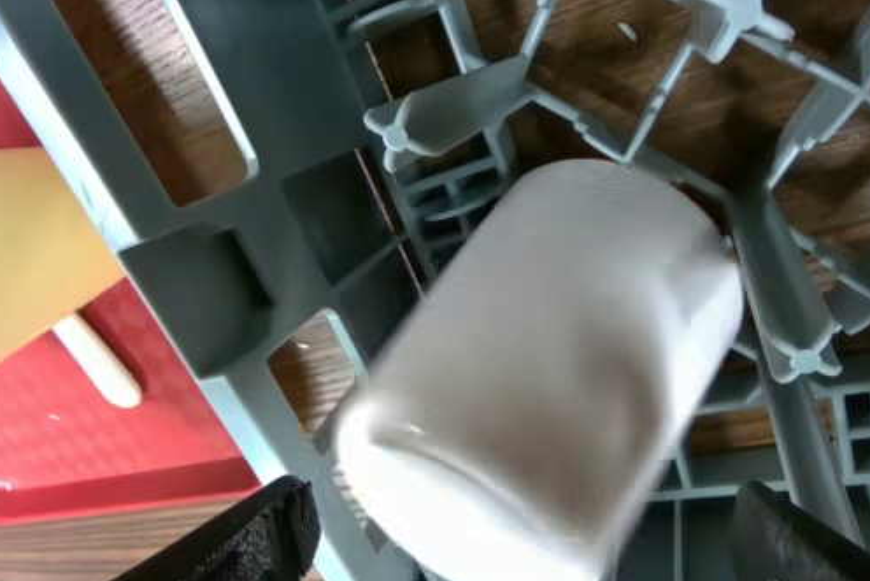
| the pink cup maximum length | 4.0 inches |
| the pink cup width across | 2.5 inches |
